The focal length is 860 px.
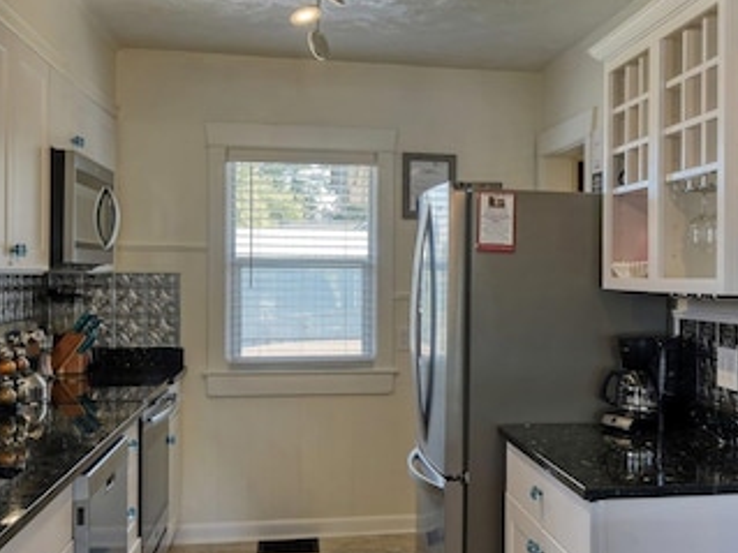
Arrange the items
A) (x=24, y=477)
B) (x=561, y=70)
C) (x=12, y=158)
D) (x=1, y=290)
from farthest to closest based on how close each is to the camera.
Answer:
(x=561, y=70) → (x=1, y=290) → (x=12, y=158) → (x=24, y=477)

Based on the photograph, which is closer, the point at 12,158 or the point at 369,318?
the point at 12,158

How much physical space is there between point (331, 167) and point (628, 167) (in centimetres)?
217

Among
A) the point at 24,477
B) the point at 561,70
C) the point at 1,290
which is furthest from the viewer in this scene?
the point at 561,70

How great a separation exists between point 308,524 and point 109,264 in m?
1.69

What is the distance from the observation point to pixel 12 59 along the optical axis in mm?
2802

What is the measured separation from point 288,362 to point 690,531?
285 centimetres

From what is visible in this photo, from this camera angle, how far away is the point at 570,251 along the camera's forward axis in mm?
2904

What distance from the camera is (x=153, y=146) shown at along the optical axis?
4559mm

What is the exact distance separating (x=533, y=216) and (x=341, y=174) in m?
1.92

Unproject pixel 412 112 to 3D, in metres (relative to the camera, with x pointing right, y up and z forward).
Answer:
(0.25, 0.88, 4.65)

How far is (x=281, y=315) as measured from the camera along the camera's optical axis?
4.62 m

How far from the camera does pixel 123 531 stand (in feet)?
9.23

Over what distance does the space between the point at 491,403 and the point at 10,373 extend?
1600 millimetres

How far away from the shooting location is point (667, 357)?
2.77 m

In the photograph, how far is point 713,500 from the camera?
201 cm

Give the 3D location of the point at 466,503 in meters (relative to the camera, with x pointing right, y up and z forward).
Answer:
(0.33, -0.76, 2.86)

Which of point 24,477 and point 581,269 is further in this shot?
point 581,269

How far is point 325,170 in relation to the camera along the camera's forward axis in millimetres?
4634

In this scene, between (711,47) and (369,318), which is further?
(369,318)

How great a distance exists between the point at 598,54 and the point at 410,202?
187cm

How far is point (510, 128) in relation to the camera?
4681 millimetres

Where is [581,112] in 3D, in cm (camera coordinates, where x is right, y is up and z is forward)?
(100, 77, 396)
